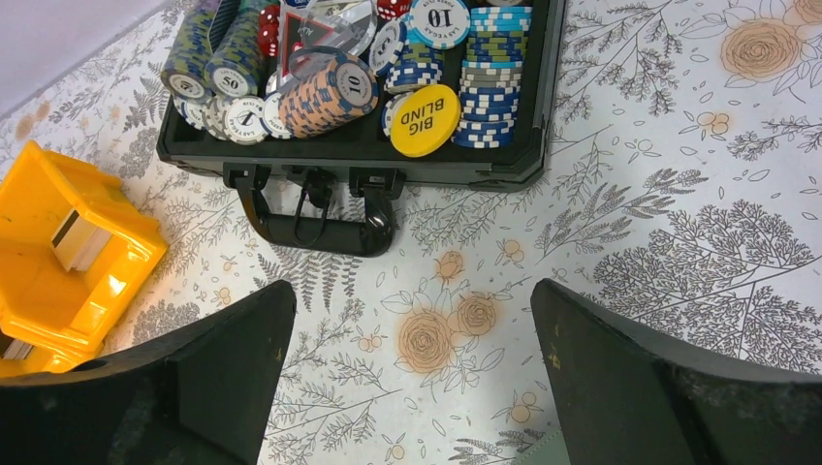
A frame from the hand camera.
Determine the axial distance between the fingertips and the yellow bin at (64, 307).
0.12 m
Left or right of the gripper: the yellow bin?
Left
